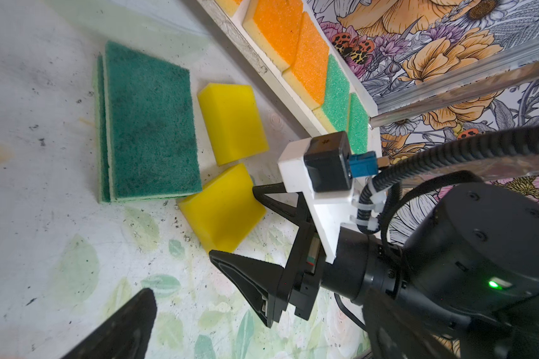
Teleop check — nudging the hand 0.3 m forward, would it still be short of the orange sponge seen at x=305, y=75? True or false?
False
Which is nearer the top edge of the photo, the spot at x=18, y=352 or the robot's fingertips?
The robot's fingertips are nearer the top of the photo than the spot at x=18, y=352.
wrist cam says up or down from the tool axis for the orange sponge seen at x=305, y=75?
In the wrist camera image, pointing straight at the orange sponge seen at x=305, y=75 requires the gripper to move up.
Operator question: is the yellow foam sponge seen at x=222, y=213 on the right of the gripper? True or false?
False
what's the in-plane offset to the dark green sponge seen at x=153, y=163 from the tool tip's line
To aim the arm at the dark green sponge seen at x=153, y=163, jog it 0.09 m to the left and 0.02 m up.
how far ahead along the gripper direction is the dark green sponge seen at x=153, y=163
Looking down the gripper's axis, the fingertips are behind the dark green sponge seen at x=153, y=163 by 0.10 m.
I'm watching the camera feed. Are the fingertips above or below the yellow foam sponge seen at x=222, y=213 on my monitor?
In the camera image, the fingertips are below the yellow foam sponge seen at x=222, y=213.
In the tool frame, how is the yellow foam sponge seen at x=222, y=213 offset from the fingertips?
The TCP reaches the yellow foam sponge seen at x=222, y=213 after a tool-frame translation of 0.04 m to the left, 0.05 m down and 0.13 m forward.
